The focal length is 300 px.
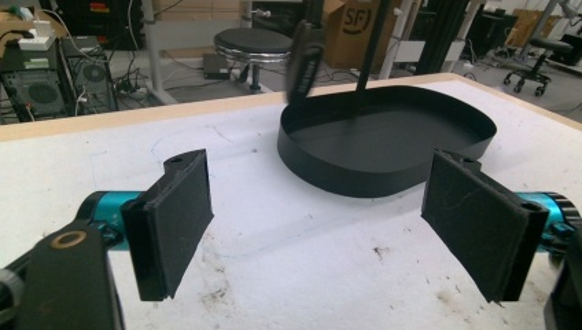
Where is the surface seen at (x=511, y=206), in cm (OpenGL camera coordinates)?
(5.1, -1.0, -6.9)

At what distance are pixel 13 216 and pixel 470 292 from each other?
12.67 inches

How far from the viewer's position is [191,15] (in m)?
1.652

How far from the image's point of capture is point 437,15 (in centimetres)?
131.6

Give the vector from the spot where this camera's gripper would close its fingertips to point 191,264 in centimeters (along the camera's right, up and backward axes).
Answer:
(-7.5, -5.7, -8.0)

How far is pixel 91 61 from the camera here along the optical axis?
127.7 cm

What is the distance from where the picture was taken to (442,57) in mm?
1369

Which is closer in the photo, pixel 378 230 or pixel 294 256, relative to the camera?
pixel 294 256

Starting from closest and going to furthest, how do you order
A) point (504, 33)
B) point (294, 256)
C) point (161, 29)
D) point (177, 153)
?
point (294, 256) → point (177, 153) → point (161, 29) → point (504, 33)

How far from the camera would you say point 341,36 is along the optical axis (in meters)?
2.601

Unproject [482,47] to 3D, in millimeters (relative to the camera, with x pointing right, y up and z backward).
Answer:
(2230, 1372, -3448)

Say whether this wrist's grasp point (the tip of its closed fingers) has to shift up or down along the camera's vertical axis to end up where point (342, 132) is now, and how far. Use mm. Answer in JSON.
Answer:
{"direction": "up", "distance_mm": 47}

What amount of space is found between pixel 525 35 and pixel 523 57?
406 millimetres

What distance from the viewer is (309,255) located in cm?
21.3

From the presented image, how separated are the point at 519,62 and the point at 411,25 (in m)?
1.934

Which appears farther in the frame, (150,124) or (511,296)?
(150,124)

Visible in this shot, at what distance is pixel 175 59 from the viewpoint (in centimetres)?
230.2

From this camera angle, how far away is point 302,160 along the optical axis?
27.1 cm

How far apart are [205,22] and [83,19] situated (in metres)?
1.122

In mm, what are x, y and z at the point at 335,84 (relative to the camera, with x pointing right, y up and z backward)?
(351, 638, -2364)

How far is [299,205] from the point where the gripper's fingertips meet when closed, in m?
0.141

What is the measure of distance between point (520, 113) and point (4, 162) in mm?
689

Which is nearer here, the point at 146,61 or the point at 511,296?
the point at 511,296

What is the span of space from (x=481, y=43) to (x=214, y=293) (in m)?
4.234

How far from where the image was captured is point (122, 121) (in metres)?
0.324

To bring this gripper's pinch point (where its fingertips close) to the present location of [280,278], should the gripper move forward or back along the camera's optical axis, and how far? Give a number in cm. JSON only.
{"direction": "forward", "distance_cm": 8.1}

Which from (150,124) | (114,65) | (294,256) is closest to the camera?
(294,256)
